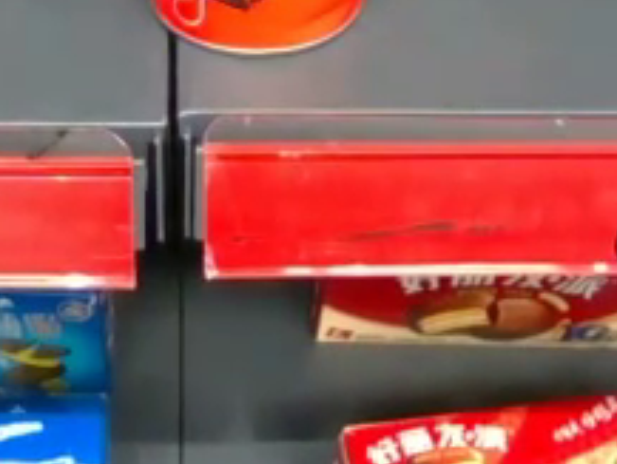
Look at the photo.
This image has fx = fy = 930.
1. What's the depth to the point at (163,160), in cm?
25.0 centimeters
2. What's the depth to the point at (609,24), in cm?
28.3 centimeters
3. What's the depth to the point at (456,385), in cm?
60.5 centimeters
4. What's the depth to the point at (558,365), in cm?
61.9 centimeters
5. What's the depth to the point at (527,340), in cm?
61.8 centimeters
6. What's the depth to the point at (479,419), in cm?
50.3 centimeters
